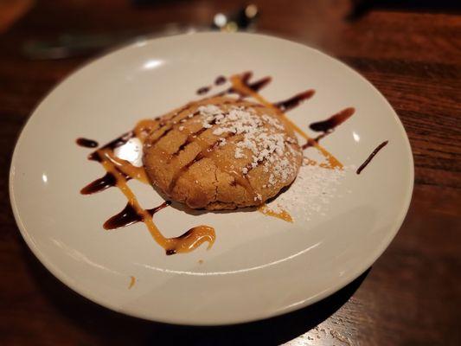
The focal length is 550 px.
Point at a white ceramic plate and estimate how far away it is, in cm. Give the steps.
Pixel: (245, 240)
Opposite edges: (9, 185), (411, 185)
Size in the image = 411 - 9 = 402 px
True size ≈ 24.1 cm
Depth = focal length * true size / size in the image = 550 * 24.1 / 402 = 33.0 cm
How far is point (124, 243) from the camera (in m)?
0.319
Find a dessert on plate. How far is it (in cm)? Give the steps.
Pixel: (222, 155)
Opposite edges: (143, 156), (302, 153)
Size in the image = sqrt((302 - 143)^2 + (156 - 153)^2) = 159 px
True size ≈ 10.1 cm
Depth = focal length * true size / size in the image = 550 * 10.1 / 159 = 34.9 cm
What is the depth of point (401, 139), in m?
0.335
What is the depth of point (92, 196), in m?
0.348
